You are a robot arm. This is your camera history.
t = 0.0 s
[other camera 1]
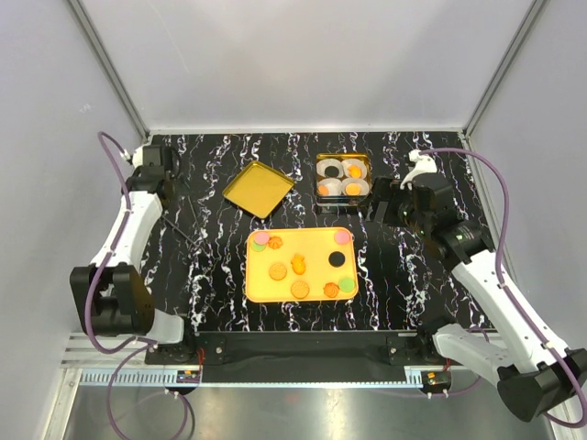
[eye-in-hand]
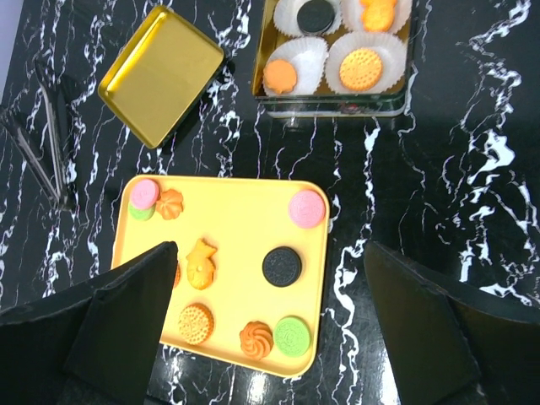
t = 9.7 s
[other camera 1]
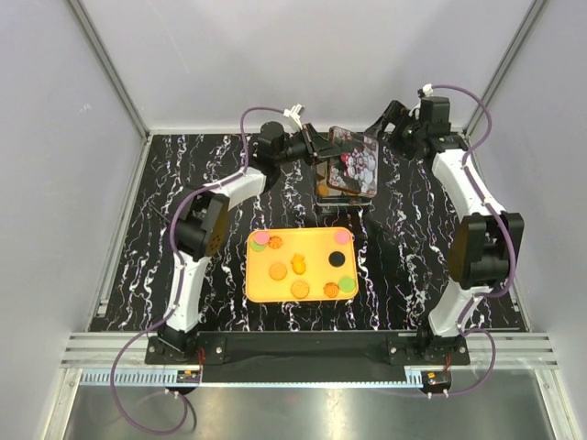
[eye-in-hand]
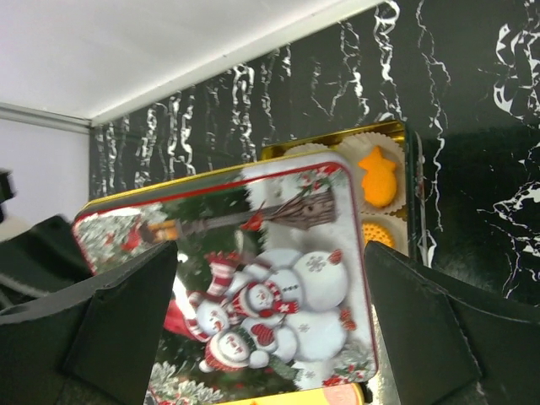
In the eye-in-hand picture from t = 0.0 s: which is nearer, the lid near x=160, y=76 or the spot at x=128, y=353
the spot at x=128, y=353

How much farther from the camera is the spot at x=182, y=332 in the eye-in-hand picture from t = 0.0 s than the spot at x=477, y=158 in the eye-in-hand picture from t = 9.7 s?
11.6 centimetres

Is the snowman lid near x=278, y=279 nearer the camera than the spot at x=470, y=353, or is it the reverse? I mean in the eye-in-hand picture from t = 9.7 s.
the spot at x=470, y=353

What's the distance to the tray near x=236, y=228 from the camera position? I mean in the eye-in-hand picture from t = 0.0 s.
about 42.1 centimetres

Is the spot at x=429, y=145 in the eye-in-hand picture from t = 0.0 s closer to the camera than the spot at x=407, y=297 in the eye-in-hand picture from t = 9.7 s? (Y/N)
N

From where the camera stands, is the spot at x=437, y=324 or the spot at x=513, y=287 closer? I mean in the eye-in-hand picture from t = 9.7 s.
the spot at x=437, y=324

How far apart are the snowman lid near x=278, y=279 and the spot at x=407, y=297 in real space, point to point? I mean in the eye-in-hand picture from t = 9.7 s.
about 10.8 centimetres

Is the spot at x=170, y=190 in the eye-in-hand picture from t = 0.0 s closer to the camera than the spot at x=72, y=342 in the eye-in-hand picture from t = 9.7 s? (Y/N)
N

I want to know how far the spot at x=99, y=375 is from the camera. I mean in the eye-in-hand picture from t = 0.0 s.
about 8.4 centimetres

